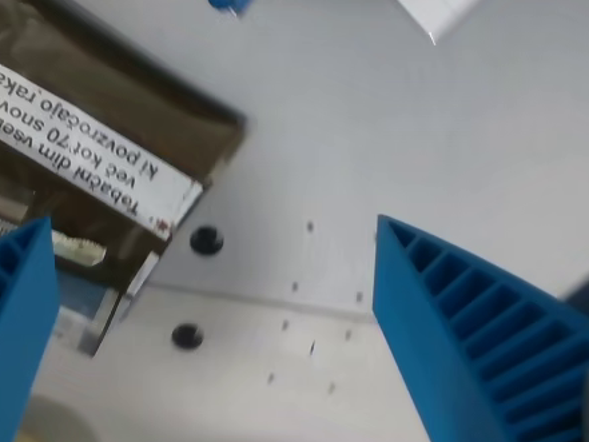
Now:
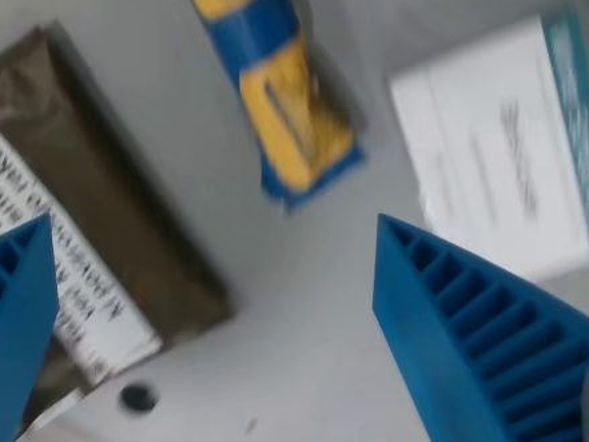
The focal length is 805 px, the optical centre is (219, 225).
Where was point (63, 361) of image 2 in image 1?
[131, 229]
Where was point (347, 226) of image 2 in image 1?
[306, 14]
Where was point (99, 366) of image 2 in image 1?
[161, 224]
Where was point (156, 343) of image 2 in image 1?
[198, 187]
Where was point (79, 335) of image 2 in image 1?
[134, 203]
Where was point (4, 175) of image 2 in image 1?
[14, 94]
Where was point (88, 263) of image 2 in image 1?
[112, 140]
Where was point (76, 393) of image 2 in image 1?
[153, 254]
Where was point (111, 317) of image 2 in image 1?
[151, 176]
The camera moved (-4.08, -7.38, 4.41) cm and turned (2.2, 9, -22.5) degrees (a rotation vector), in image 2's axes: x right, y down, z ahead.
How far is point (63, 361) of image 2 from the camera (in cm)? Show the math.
Match in image 1: (131, 229)
Lens distortion: small
Corrected for the turn = (131, 229) rotated by (-2.2, -9, 22.5) degrees = (2, 200)
Disparity in y = 200 - 361 = -161 px
Pixels from centre = 200 - 225 = -25 px
Depth = (focal length * move down - pixels from centre * move ahead) / disparity = (805 * (-7.38) - (-25) * 4.41) / (-161) = (-5940.9 - (-110.25)) / (-161) = -5830.65 / (-161) = 36.2 cm
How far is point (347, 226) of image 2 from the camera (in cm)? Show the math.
Match in image 1: (306, 14)
Lens distortion: small
Corrected for the turn = (306, 14) rotated by (-2.2, -9, 22.5) degrees = (249, 72)
Disparity in y = 72 - 226 = -154 px
Pixels from centre = 72 - 225 = -153 px
Depth = (focal length * move down - pixels from centre * move ahead) / disparity = (805 * (-7.38) - (-153) * 4.41) / (-154) = (-5940.9 - (-674.73)) / (-154) = -5266.17 / (-154) = 34.2 cm
